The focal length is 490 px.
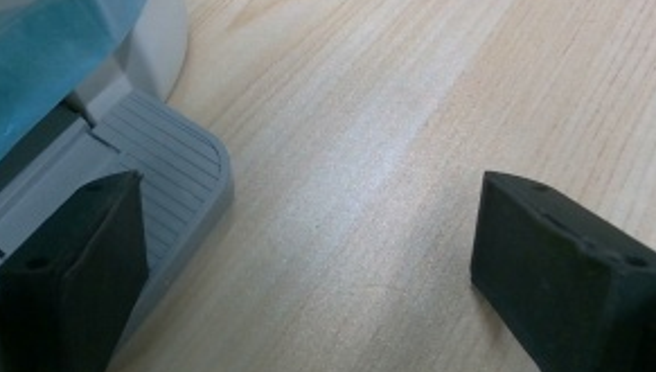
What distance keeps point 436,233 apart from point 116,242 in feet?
0.239

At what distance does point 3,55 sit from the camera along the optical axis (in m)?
0.082

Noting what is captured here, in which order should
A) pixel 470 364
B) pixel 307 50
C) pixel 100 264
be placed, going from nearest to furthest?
pixel 100 264 → pixel 470 364 → pixel 307 50

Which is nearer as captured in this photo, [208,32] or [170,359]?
[170,359]

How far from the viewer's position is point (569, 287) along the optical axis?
0.074m

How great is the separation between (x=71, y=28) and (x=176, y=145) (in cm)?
3.7

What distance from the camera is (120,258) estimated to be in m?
0.077

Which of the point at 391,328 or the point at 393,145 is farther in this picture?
the point at 393,145

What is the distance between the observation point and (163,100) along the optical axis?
0.134 m

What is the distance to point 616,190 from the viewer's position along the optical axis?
12.3 centimetres

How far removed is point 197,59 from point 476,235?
0.100 metres

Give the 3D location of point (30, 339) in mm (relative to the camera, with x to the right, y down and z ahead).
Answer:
(-40, 20, 61)

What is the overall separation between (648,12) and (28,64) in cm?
16.7

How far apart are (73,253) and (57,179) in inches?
2.24

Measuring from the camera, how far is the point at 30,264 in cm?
6.2

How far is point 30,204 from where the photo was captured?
0.337 feet

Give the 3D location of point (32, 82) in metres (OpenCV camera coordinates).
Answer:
(-0.059, -0.021, 0.090)

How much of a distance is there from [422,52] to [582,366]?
3.92 inches

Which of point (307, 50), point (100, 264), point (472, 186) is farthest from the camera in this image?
point (307, 50)

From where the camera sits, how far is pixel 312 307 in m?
0.110

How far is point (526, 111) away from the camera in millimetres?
136

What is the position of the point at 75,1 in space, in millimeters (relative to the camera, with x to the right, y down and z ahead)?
(-49, -36, 88)

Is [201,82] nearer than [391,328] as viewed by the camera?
No
